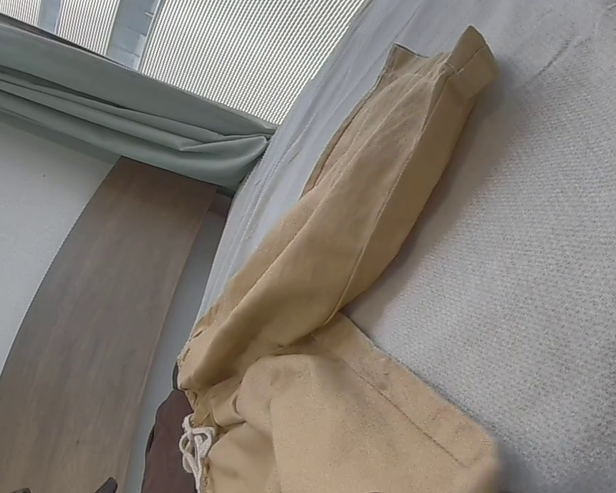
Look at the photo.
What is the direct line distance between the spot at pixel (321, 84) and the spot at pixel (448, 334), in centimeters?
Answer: 77 cm
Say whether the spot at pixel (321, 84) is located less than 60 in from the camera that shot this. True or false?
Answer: true
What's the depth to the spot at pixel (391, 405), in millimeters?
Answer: 130 mm
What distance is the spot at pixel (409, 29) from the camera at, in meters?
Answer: 0.36 m
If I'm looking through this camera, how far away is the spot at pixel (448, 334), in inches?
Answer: 5 in
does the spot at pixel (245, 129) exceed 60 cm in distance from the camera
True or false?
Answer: true
